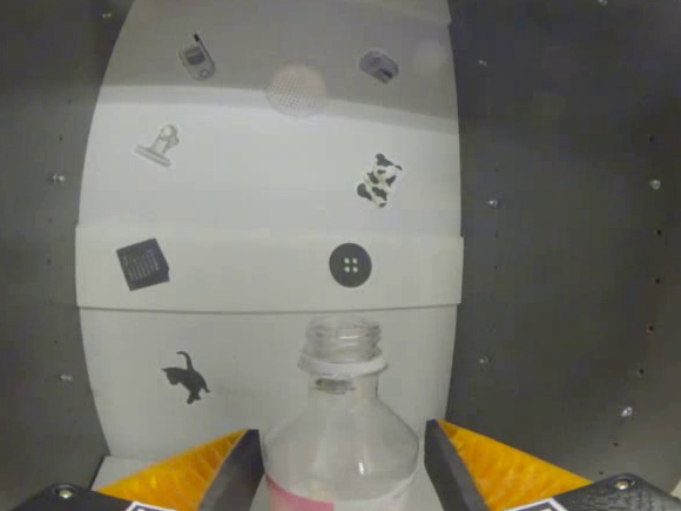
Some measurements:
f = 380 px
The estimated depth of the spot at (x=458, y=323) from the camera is 383 mm.
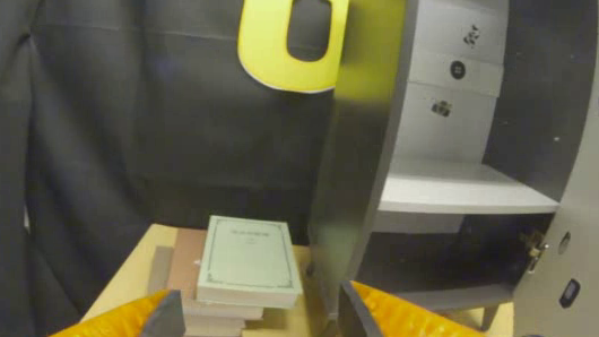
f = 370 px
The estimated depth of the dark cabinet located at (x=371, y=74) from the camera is 510 mm.
